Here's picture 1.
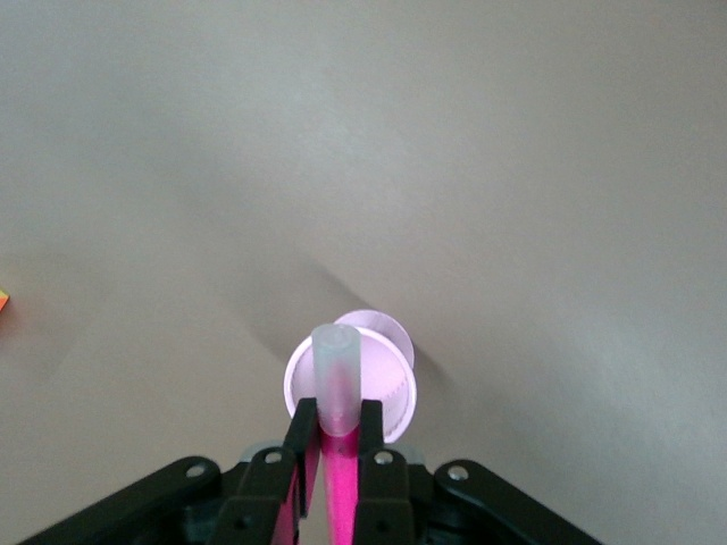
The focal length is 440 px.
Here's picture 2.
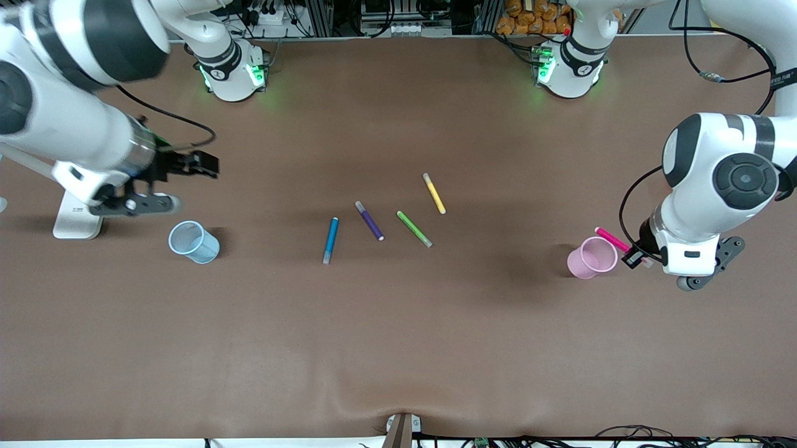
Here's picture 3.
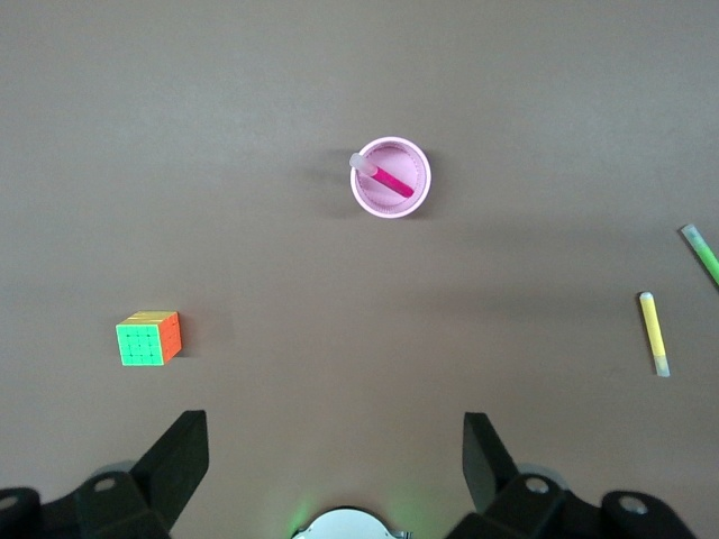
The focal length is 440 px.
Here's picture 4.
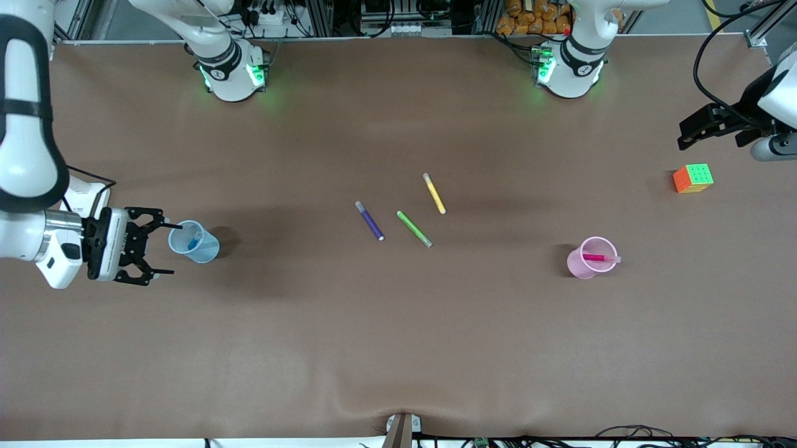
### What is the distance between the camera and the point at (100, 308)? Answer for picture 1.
Depth: 41.9 centimetres.

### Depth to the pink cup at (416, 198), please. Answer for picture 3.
Looks like 51.2 centimetres.

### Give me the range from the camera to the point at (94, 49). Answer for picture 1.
It's about 39.9 centimetres away.

